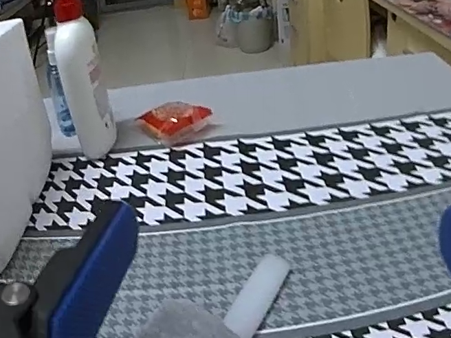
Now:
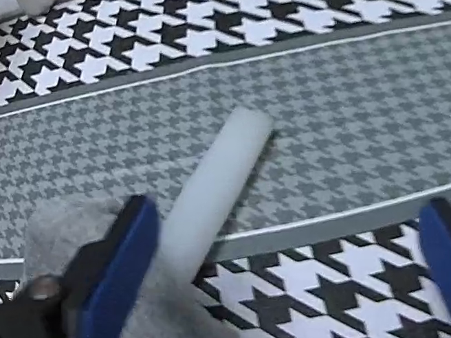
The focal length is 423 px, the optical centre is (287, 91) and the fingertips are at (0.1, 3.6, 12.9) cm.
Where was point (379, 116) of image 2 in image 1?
[357, 262]
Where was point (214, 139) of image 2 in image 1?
[251, 273]
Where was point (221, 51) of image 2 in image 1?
[250, 213]
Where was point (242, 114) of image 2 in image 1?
[270, 259]
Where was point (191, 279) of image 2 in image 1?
out of view
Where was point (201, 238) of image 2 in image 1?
[248, 330]
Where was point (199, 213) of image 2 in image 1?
[245, 316]
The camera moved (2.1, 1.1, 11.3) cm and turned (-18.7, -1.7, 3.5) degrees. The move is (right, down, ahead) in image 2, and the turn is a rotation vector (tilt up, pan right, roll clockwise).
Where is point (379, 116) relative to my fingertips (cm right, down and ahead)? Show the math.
Same point in image 1: (357, 262)
Lens distortion: too large to triangulate
Depth ≈ 19.5 cm
Right of the camera = (x − centre x) × depth ÷ focal length = (379 − 287) × 19.5 ÷ 423 = 4.2 cm
Down from the camera = (y − centre y) × depth ÷ focal length = (116 − 91) × 19.5 ÷ 423 = 1.2 cm
From the fingertips = (right, down, depth) − fingertips = (4.2, 1.2, 19.5) − (0.1, 3.6, 12.9) = (4.1, -2.4, 6.6) cm
Would the fingertips close on that exact spot? no
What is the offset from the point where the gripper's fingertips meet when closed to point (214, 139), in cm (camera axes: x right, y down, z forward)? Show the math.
Same point in image 1: (251, 273)
Lens distortion: noticeable, but triangulation still works here
Corrected for the turn = (251, 273) rotated by (18.7, 1.7, -3.5) degrees = (272, 126)
Disparity in x = 272 − 214 = 58 px
Pixels from centre = 272 − 287 = -15 px
Depth = (focal length × move right − pixels from centre × move ahead) ÷ disparity = (423 × 2.1 − (-15) × 11.3) ÷ 58 = (888.3 − (-169.5)) ÷ 58 = 1057.8 ÷ 58 = 18.2 cm
Right of the camera = (x − centre x) × depth ÷ focal length = (214 − 287) × 18.2 ÷ 423 = -3.1 cm
Down from the camera = (y − centre y) × depth ÷ focal length = (139 − 91) × 18.2 ÷ 423 = 2.1 cm
From the fingertips = (right, down, depth) − fingertips = (-3.1, 2.1, 18.2) − (0.1, 3.6, 12.9) = (-3.2, -1.5, 5.3) cm
Would the fingertips close on that exact spot? no
